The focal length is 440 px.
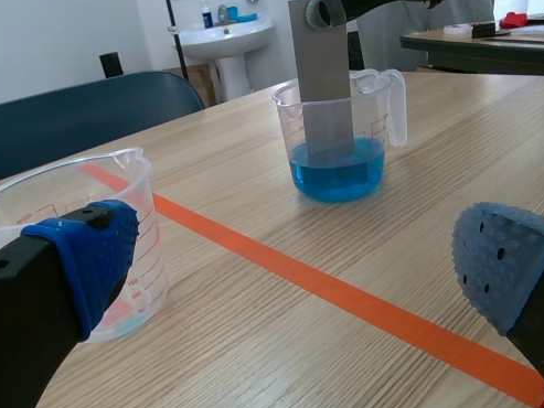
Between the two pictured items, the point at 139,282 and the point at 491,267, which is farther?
the point at 139,282

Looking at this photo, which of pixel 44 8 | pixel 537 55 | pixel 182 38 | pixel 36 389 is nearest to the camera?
pixel 36 389

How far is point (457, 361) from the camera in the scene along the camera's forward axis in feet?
0.66

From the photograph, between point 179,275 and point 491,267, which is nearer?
point 491,267

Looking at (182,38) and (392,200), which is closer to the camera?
(392,200)

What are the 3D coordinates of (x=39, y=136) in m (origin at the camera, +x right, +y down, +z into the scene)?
(-0.344, -0.100, 0.629)

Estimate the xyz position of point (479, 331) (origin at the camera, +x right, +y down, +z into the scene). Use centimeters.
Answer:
(10.3, 6.4, 21.5)

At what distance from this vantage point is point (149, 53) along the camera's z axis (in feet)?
6.96

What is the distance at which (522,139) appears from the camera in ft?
1.42

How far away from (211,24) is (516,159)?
92.73 inches

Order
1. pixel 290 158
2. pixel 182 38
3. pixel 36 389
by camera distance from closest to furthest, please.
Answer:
pixel 36 389
pixel 290 158
pixel 182 38

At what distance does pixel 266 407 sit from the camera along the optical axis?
0.615 ft

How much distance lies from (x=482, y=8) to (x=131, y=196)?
56.29 inches

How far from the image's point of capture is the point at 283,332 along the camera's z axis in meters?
0.23

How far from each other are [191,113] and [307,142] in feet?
1.43

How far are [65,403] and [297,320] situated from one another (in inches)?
4.90

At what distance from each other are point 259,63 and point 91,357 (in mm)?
2513

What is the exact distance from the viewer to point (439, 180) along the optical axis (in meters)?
0.37

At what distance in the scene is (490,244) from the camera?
0.316 feet

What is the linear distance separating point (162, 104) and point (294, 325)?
22.91 inches

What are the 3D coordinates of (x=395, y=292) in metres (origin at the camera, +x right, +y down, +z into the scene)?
(0.070, 0.051, 0.247)

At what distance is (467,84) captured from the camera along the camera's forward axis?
644 mm

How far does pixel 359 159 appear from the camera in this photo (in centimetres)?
34.8
